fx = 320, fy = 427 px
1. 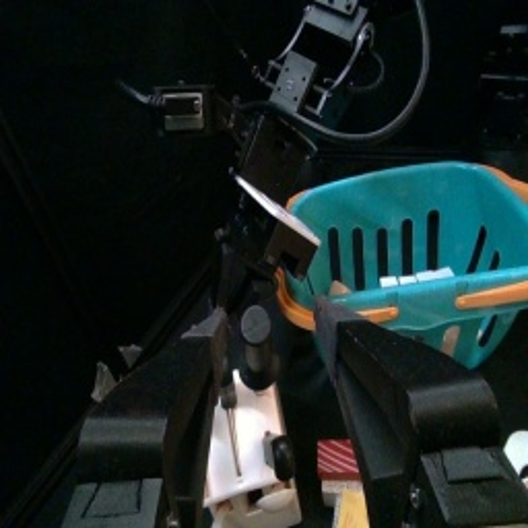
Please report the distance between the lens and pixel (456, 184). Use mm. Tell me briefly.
413 millimeters from the camera.
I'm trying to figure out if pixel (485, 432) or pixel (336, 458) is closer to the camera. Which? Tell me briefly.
I'd say pixel (485, 432).
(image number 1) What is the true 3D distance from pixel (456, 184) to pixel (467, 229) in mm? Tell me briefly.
approx 47 millimeters
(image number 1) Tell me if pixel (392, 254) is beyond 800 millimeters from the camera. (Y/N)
N.
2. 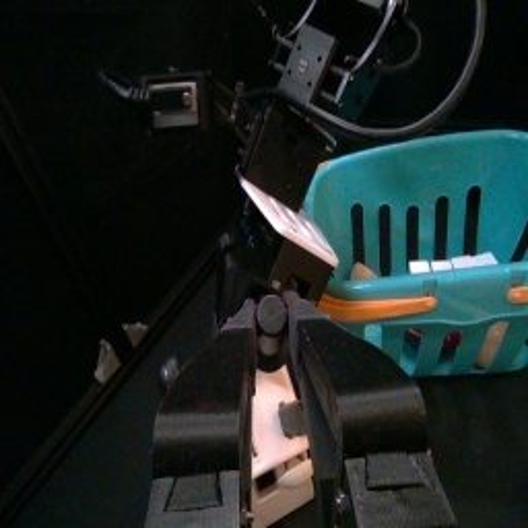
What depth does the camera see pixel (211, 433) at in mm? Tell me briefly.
Estimated at 70 millimeters.
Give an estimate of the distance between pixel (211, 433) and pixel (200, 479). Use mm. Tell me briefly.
Just about 8 millimeters.
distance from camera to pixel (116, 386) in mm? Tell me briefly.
Roughly 372 millimeters.
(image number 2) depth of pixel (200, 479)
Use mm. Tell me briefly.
69 millimeters from the camera.
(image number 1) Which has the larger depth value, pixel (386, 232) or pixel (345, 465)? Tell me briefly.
That would be pixel (386, 232).
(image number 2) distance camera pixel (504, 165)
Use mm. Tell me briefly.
361 millimeters from the camera.
